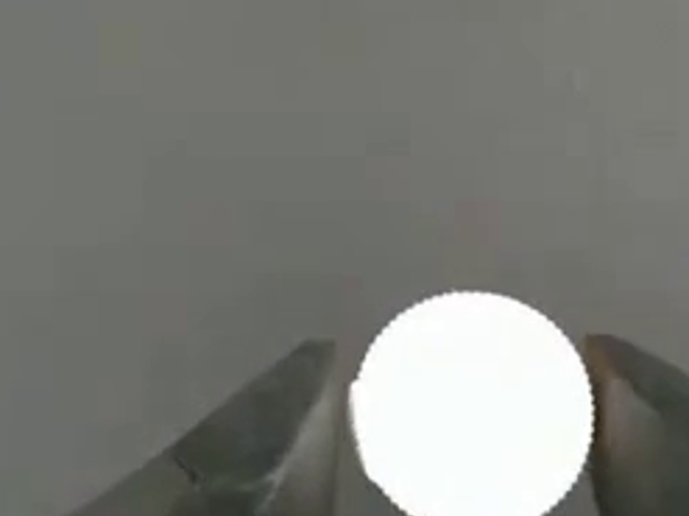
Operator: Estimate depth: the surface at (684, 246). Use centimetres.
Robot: 16.2 cm.
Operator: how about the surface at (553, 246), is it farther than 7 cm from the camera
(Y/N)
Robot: Y.
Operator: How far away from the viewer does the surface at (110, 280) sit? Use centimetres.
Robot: 17.5 cm.
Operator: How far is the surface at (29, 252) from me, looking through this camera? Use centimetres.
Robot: 17.7 cm.
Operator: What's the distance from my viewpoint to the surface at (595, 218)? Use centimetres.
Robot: 16.5 cm.
